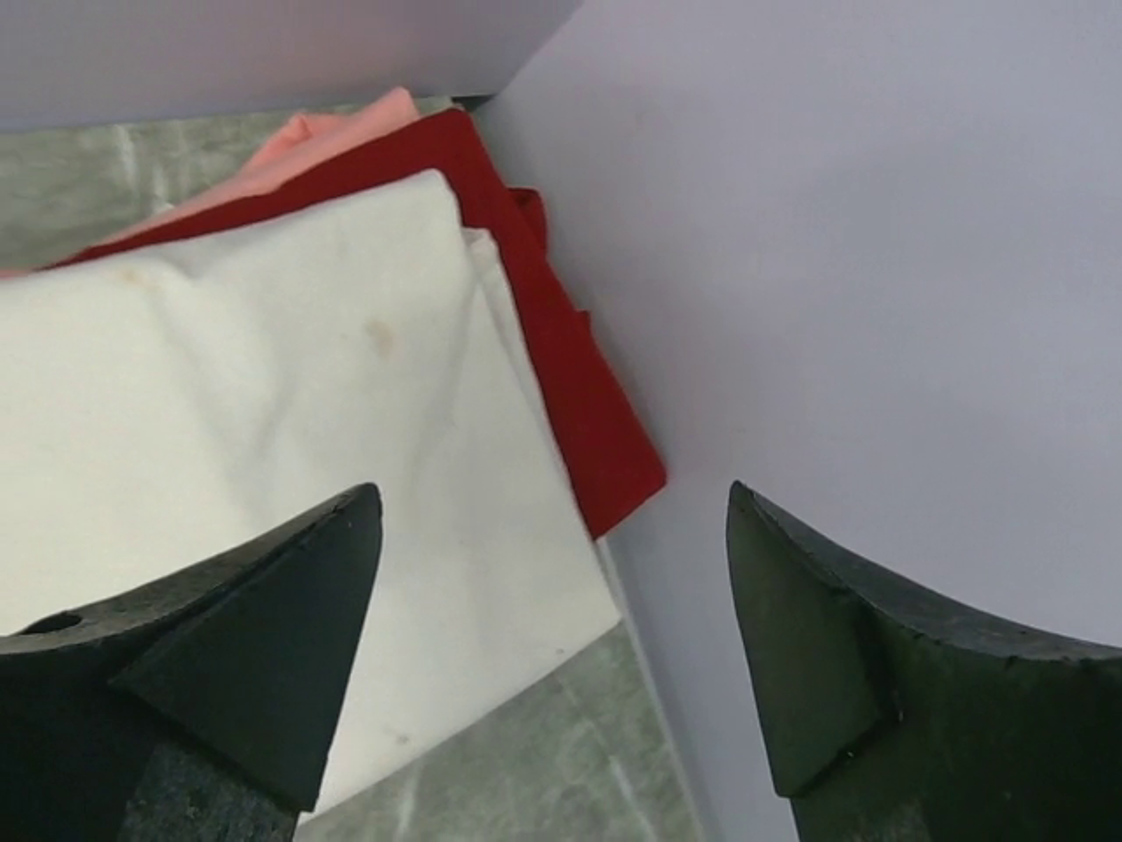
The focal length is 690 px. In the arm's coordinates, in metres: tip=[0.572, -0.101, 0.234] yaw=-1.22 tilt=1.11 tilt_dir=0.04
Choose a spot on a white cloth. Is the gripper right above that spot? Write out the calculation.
White cloth: pixel (200, 386)
Going straight down, the gripper lands at: (368, 510)
Error right in the picture ≈ -0.065 m
Error up in the picture ≈ 0.044 m
Picture right, in the arm's axes = (cos(yaw), sin(yaw)) = (cos(-1.22), sin(-1.22)) = (0.344, -0.939)
Picture up, in the arm's axes = (-sin(yaw), cos(yaw)) = (0.939, 0.344)
Move = error right × picture right + error up × picture up = -0.065 × (0.344, -0.939) + 0.044 × (0.939, 0.344) = (0.019, 0.076) m
Target = tip + move = (0.572, -0.101) + (0.019, 0.076) = (0.591, -0.025) m
Distance to move = √(0.019² + 0.076²) = 0.078 m
Lined up (within 0.02 m)? 0.078 ≥ 0.02, so no
